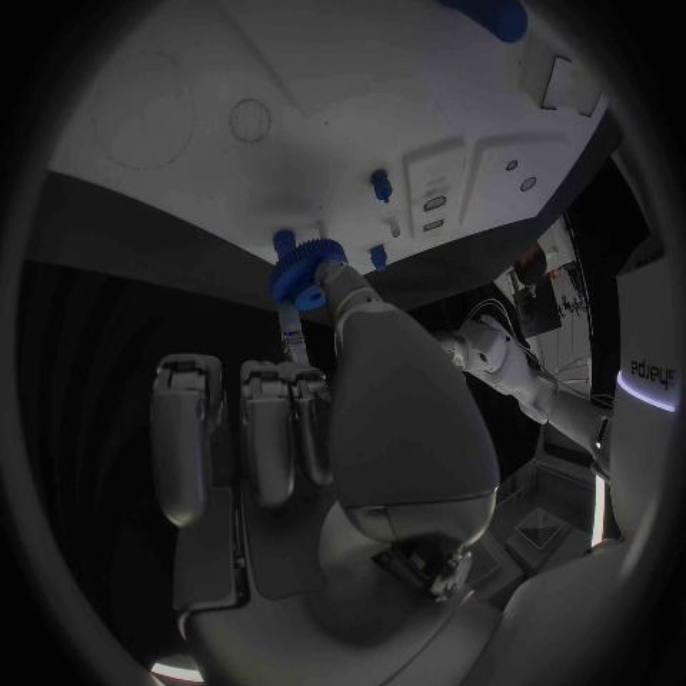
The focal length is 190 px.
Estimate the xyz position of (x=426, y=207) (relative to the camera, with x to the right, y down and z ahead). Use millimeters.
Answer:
(89, -110, 164)

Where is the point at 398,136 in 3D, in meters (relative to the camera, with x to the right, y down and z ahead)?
(0.041, -0.115, 0.100)

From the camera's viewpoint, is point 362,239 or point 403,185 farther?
point 362,239

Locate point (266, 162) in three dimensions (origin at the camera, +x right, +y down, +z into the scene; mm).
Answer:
(-48, -97, 100)

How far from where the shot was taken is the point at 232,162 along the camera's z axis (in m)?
0.091

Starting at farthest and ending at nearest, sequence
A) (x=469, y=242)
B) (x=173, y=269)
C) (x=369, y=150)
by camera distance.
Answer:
1. (x=469, y=242)
2. (x=173, y=269)
3. (x=369, y=150)

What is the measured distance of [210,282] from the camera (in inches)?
8.55

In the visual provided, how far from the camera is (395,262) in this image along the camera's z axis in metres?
0.298

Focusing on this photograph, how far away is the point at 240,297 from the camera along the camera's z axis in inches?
11.43

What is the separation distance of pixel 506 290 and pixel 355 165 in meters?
1.637

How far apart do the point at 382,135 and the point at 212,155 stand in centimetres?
11.1

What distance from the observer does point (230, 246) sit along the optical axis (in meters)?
0.169

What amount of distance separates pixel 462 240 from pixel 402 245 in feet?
0.381

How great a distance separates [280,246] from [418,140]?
5.44 inches

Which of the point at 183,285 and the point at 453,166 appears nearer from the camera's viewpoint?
the point at 453,166

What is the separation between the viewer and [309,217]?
164 mm

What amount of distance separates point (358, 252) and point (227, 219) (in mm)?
161

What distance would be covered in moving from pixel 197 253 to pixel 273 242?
8.3cm

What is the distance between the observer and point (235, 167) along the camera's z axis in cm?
9.5

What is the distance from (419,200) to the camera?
0.508ft

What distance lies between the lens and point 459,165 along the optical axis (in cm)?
11.4

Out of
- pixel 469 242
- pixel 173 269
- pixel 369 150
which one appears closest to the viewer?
pixel 369 150
